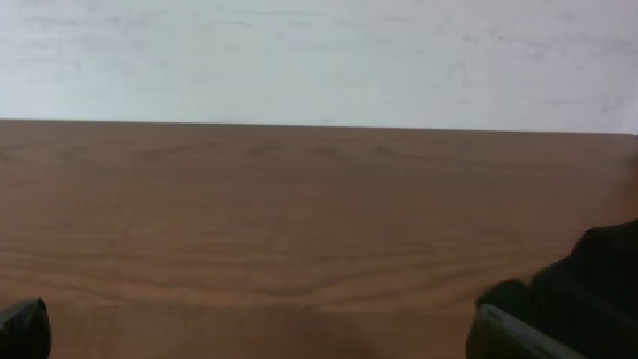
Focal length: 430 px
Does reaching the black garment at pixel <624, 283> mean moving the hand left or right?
Looks like right.
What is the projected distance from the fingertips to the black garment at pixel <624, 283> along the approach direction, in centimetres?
Around 19.8 centimetres to go.
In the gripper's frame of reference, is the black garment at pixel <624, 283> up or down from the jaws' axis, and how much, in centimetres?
The gripper should go 13.9 centimetres down.
